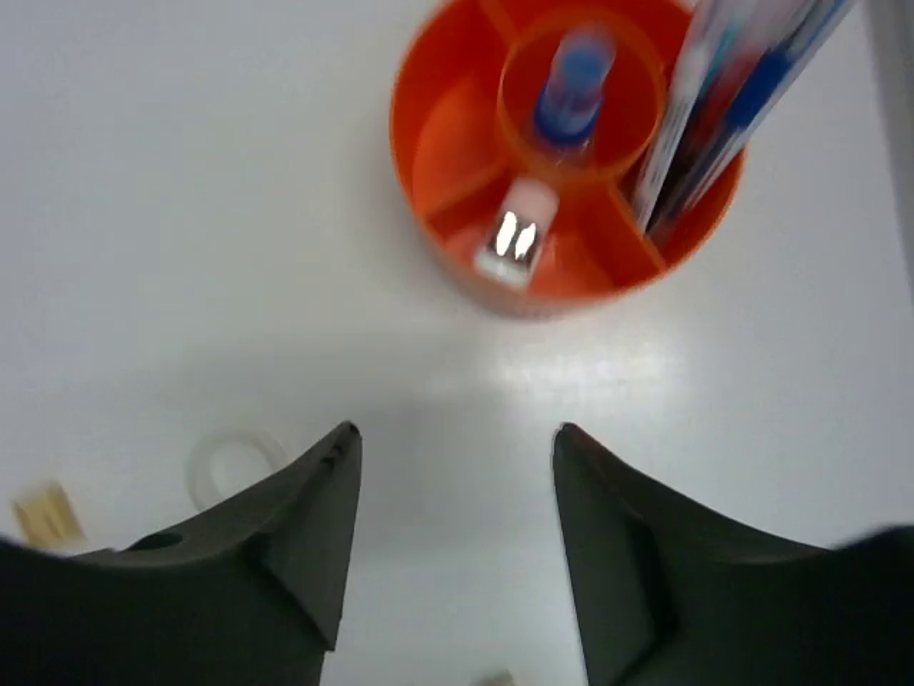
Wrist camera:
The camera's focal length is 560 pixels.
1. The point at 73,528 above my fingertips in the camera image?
no
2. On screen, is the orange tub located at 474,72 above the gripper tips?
yes
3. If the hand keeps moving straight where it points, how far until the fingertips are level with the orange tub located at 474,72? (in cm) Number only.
20.7
